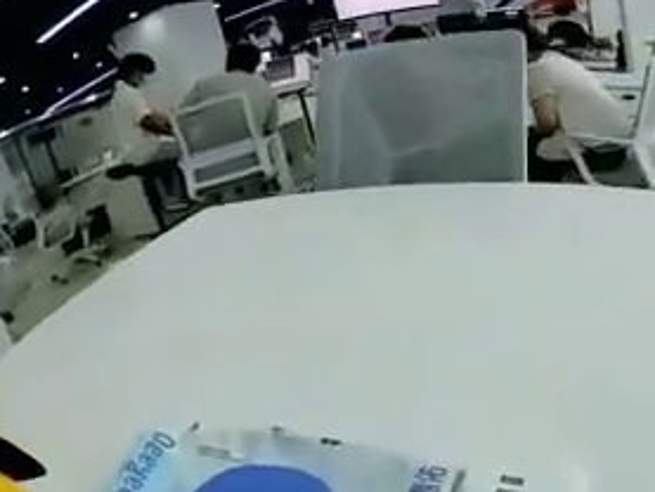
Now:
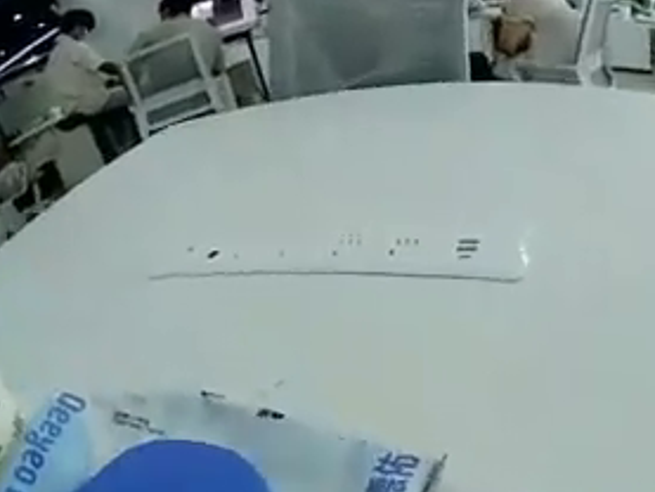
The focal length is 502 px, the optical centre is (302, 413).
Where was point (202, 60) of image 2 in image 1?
[253, 121]
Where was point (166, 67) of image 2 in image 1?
[218, 124]
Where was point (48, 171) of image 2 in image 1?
[98, 216]
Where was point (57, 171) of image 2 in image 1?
[107, 216]
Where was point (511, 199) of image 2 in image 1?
[576, 390]
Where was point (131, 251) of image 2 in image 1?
[136, 396]
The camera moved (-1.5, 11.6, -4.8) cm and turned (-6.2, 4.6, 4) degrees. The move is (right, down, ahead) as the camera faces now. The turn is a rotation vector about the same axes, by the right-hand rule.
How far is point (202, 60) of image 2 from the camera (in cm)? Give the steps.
Match in image 1: (253, 121)
Lens distortion: too large to triangulate
Depth by eye ≈ 229.7 cm
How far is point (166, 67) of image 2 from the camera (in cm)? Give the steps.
Match in image 1: (218, 124)
Lens distortion: too large to triangulate
Depth by eye ≈ 229.0 cm
